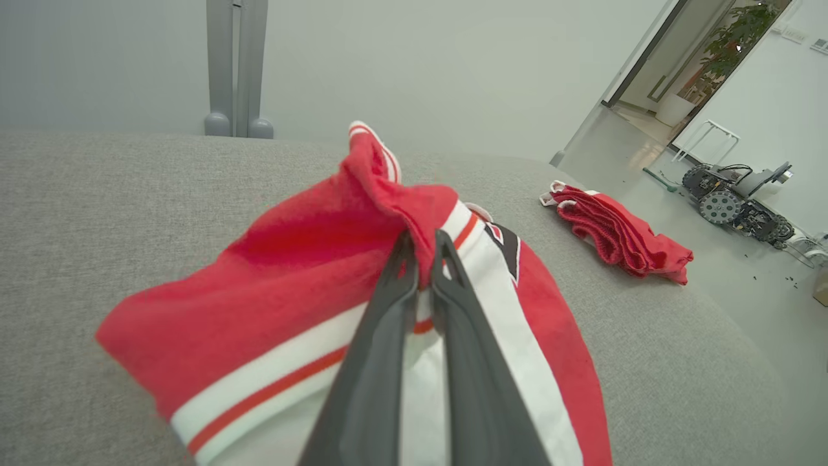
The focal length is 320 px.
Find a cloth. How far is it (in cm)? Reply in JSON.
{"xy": [645, 253], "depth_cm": 31.6}
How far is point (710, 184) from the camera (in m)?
2.006
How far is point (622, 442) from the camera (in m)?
0.199
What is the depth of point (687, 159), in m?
2.986
